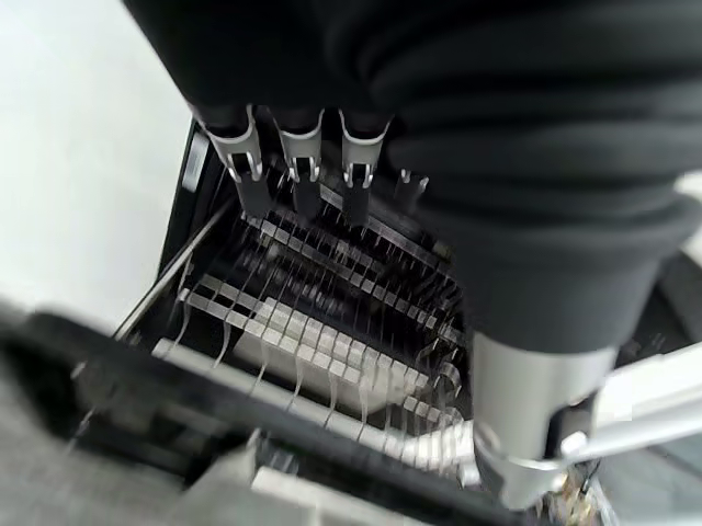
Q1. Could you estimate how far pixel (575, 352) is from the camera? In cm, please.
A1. Pixel (575, 352) sits about 8.3 centimetres away.

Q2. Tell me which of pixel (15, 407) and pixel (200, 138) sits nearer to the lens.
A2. It looks like pixel (15, 407) is nearer.

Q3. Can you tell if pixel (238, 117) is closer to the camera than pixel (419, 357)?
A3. Yes

